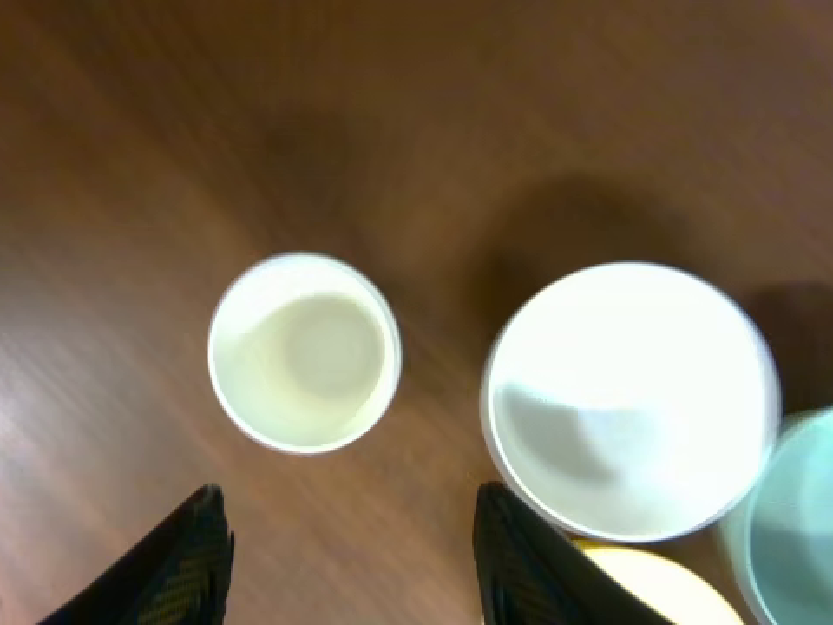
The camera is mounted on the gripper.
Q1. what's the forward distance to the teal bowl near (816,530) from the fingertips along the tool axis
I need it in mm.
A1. 130 millimetres

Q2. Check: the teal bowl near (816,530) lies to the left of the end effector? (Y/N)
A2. N

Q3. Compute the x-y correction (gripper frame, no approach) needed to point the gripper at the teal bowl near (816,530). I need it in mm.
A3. right: 227 millimetres; down: 145 millimetres

